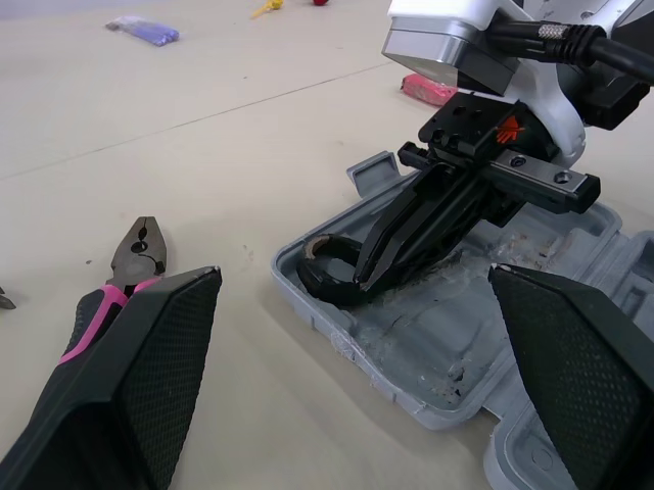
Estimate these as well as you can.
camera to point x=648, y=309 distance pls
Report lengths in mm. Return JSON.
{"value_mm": 217}
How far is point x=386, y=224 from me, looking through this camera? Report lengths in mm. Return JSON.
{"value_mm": 198}
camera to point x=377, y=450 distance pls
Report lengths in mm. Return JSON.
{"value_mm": 174}
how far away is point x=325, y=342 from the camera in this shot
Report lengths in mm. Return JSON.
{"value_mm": 209}
